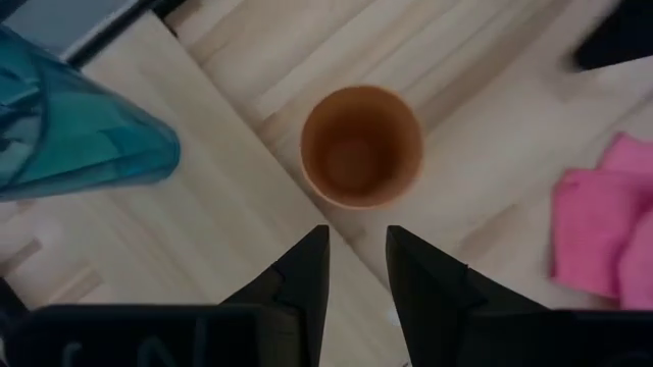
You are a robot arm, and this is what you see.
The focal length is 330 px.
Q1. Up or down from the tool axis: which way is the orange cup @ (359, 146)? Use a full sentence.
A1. In the tool frame, pointing straight at the orange cup @ (359, 146) requires the gripper to move down.

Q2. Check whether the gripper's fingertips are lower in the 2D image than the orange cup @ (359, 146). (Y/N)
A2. Y.

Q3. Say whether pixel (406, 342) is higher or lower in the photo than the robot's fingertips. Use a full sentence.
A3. In the photo, pixel (406, 342) appears lower than the robot's fingertips.

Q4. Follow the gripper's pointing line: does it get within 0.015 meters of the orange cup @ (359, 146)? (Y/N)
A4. N

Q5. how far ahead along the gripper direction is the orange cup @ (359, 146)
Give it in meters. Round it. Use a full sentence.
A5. Along the tool axis, the orange cup @ (359, 146) sits beyond the tool tip by 0.24 meters.

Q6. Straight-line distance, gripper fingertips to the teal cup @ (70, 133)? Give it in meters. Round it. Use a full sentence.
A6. From the end effector fingertips to the teal cup @ (70, 133) it is 0.16 meters.

